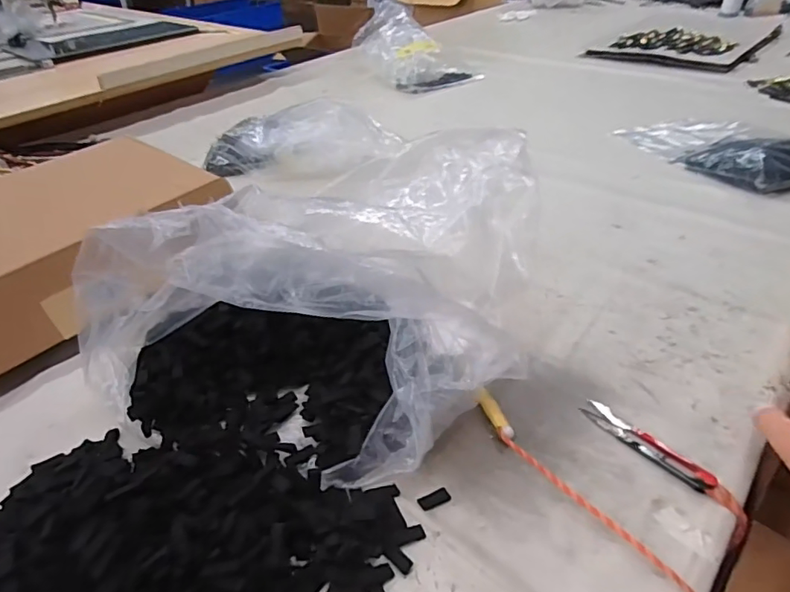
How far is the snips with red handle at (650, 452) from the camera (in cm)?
42.0
